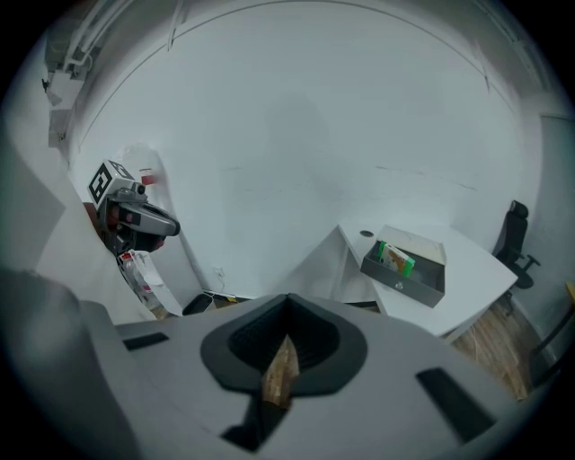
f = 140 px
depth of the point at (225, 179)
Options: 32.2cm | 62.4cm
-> 62.4cm
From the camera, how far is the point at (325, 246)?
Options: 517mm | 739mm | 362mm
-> 739mm
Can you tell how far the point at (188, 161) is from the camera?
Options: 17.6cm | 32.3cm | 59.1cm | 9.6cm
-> 59.1cm
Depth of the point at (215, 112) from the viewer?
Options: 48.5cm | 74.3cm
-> 48.5cm
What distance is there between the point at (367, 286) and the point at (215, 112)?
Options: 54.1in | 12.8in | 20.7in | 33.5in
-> 54.1in
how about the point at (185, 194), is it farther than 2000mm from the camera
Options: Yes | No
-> No
